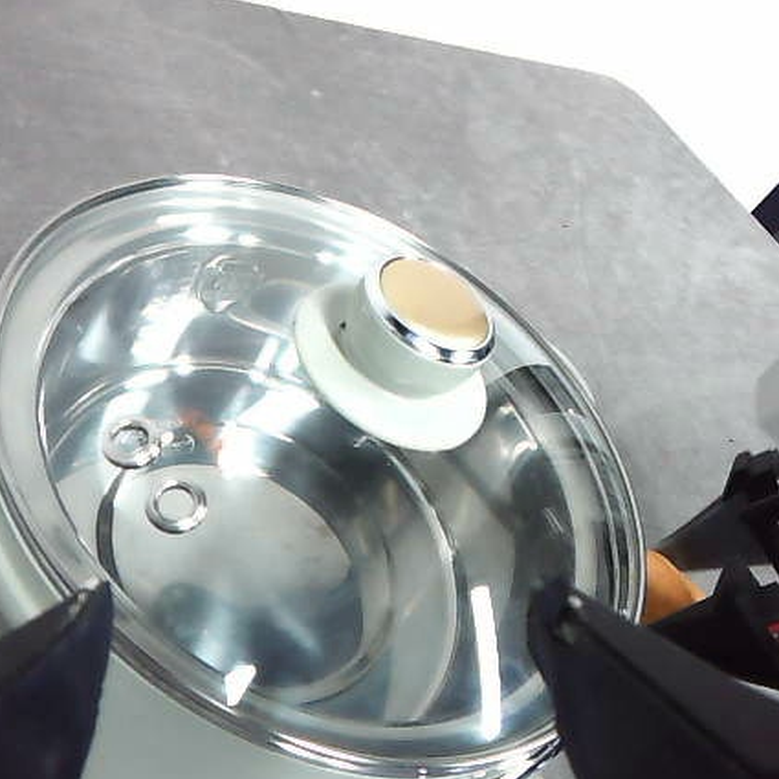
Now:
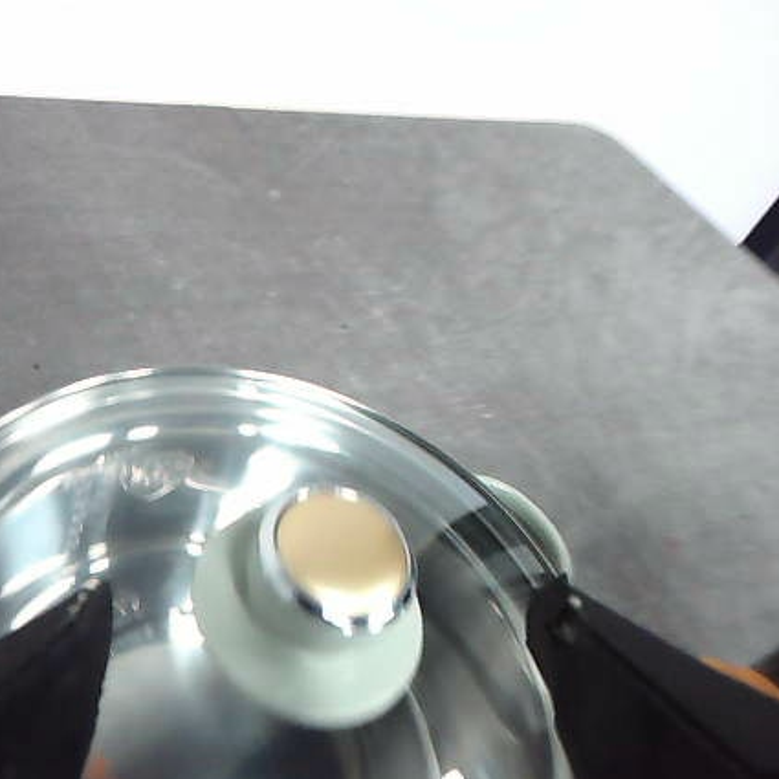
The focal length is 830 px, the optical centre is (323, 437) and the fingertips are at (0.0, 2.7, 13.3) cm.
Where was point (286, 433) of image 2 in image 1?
[358, 266]
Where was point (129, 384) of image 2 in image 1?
[223, 186]
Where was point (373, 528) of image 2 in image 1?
[460, 295]
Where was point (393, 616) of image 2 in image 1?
[472, 361]
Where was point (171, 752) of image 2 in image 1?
[227, 545]
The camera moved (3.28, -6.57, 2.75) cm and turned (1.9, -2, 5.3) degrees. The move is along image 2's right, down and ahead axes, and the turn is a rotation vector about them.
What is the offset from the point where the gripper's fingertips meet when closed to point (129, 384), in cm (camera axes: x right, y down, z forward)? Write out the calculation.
Match in image 1: (223, 186)
Lens distortion: small
Corrected for the turn = (223, 186) rotated by (-1.9, 2, -5.3) degrees = (232, 225)
Disparity in y = 225 - 384 = -159 px
Pixels from centre = 225 - 437 = -212 px
Depth = (focal length * move down - pixels from centre * move ahead) / disparity = (830 * (-6.57) - (-212) * 2.75) / (-159) = (-5453.1 - (-583)) / (-159) = -4870.1 / (-159) = 30.6 cm
Right of the camera = (x - centre x) * depth / focal length = (129 - 323) * 30.6 / 830 = -7.2 cm
Down from the camera = (y - centre y) * depth / focal length = (384 - 437) * 30.6 / 830 = -2.0 cm
From the fingertips = (right, down, depth) - fingertips = (-7.2, -2.0, 30.6) - (0.0, 2.7, 13.3) = (-7.2, -4.7, 17.3) cm
Between the fingers? no
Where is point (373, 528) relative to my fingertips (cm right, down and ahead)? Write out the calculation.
Match in image 1: (460, 295)
Lens distortion: small
Corrected for the turn = (460, 295) rotated by (-1.9, 2, -5.3) degrees = (477, 309)
Disparity in y = 309 - 528 = -219 px
Pixels from centre = 309 - 437 = -128 px
Depth = (focal length * move down - pixels from centre * move ahead) / disparity = (830 * (-6.57) - (-128) * 2.75) / (-219) = (-5453.1 - (-352)) / (-219) = -5101.1 / (-219) = 23.3 cm
Right of the camera = (x - centre x) * depth / focal length = (373 - 323) * 23.3 / 830 = 1.4 cm
Down from the camera = (y - centre y) * depth / focal length = (528 - 437) * 23.3 / 830 = 2.6 cm
From the fingertips = (right, down, depth) - fingertips = (1.4, 2.6, 23.3) - (0.0, 2.7, 13.3) = (1.4, -0.1, 10.0) cm
Between the fingers? no
